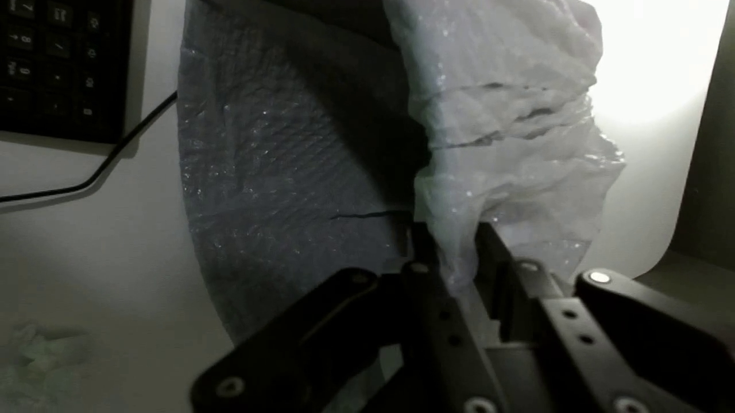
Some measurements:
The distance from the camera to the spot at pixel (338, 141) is 15.8 in.
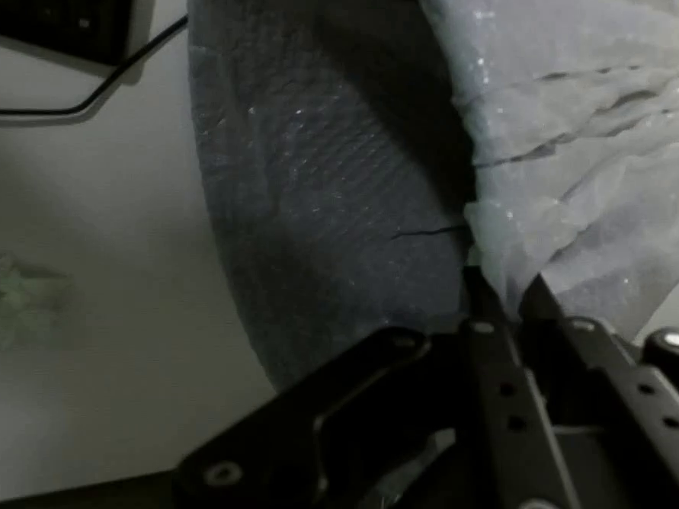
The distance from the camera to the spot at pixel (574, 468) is 3.3 in.
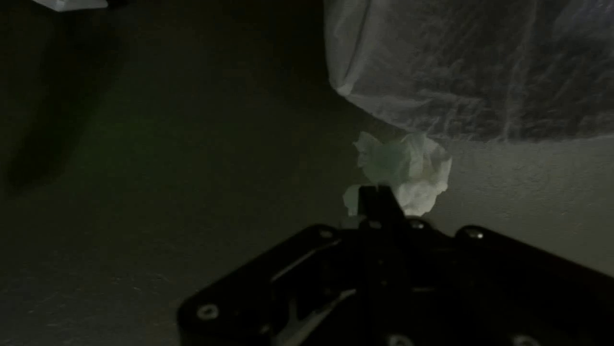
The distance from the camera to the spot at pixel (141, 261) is 15.5 in.
